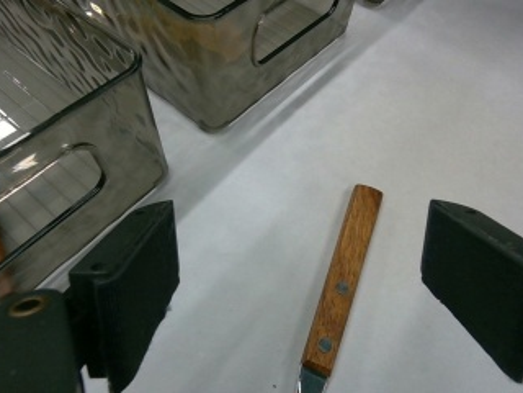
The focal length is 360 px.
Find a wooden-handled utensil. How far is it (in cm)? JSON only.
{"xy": [344, 271], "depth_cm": 16.7}
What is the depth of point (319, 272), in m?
0.18
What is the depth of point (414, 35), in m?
0.28
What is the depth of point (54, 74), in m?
0.22
